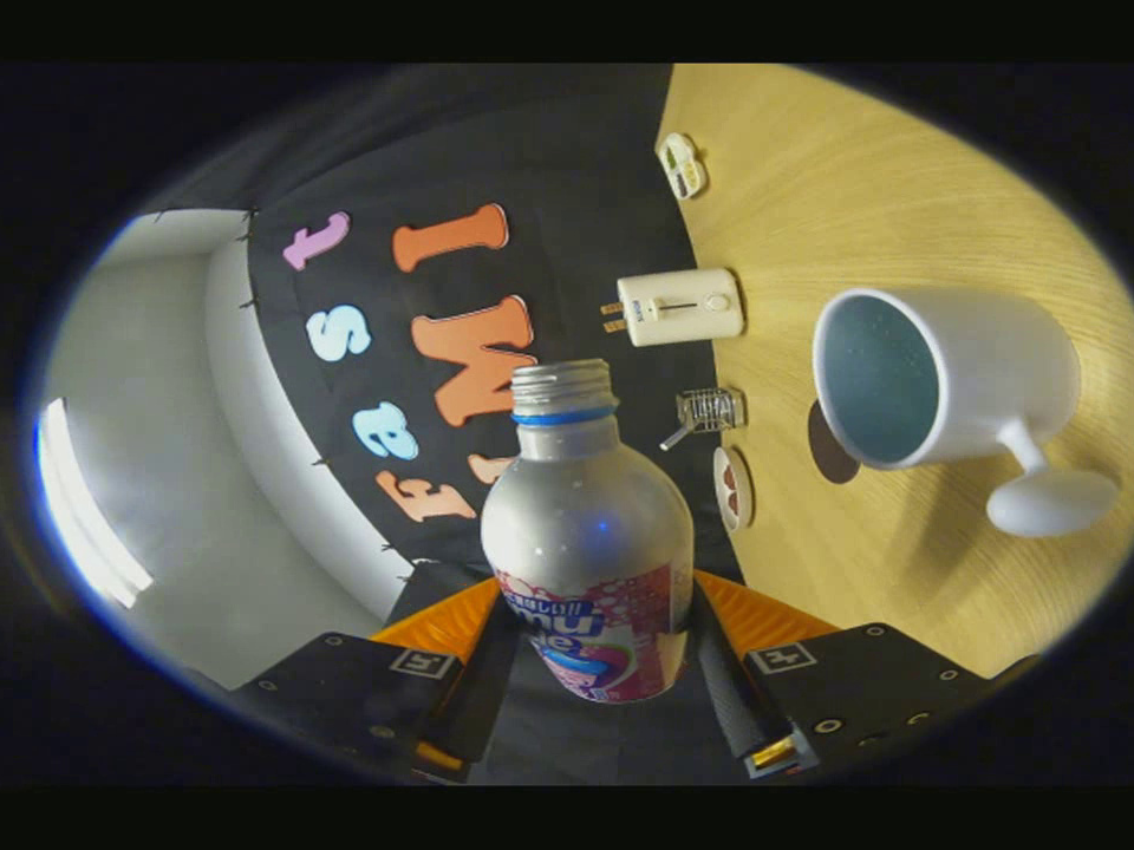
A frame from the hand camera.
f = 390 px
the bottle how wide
~61 millimeters

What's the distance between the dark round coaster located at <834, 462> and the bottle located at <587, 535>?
~320 millimeters

